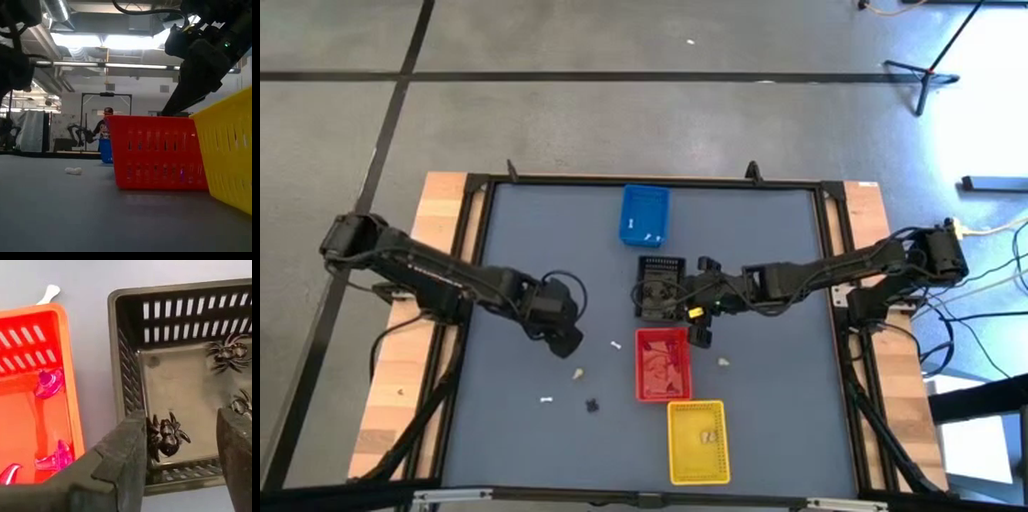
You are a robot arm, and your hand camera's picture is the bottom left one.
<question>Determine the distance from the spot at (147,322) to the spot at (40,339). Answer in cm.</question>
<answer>6.7 centimeters</answer>
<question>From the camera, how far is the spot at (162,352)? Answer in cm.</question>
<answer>21.4 centimeters</answer>
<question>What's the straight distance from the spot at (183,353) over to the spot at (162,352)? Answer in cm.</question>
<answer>1.5 centimeters</answer>
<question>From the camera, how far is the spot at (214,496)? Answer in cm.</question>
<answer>18.2 centimeters</answer>
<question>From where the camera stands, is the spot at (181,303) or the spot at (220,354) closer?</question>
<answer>the spot at (181,303)</answer>
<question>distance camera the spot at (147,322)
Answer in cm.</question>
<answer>19.1 centimeters</answer>
